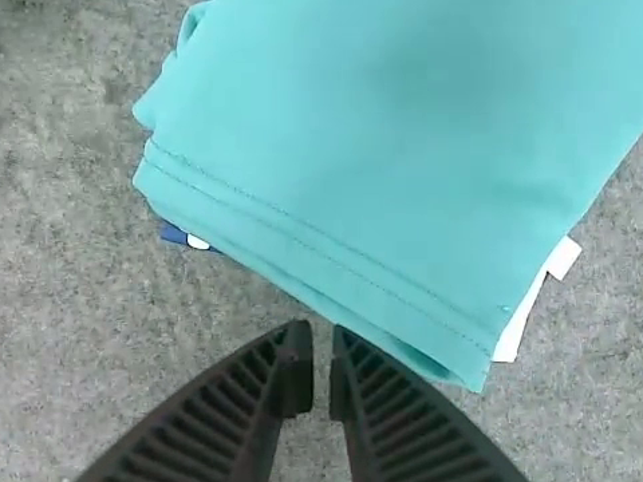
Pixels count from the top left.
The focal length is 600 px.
From where this photo was taken, how far away is the teal shirt at (421,121)?
(a) 817 millimeters (b) 95 millimeters (c) 195 millimeters (d) 399 millimeters
-> c
Is pixel (180,301) nearer the camera than pixel (461,82), or is it the reverse?
(a) pixel (461,82) (b) pixel (180,301)
-> a
How far does the camera sit from pixel (327,225)?
(a) 103 millimeters (b) 202 millimeters
-> b
Estimate the distance from the camera to pixel (261,2).
(a) 57 millimeters (b) 193 millimeters (c) 31 millimeters (d) 105 millimeters
-> b
Estimate the camera's range to pixel (78,68).
(a) 263 millimeters (b) 149 millimeters (c) 85 millimeters
-> a
Report the depth value at pixel (257,251).
(a) 98 millimeters (b) 211 millimeters
-> b
How far does pixel (288,378) lie from the point of view of this shot?
(a) 122 millimeters (b) 72 millimeters
-> a
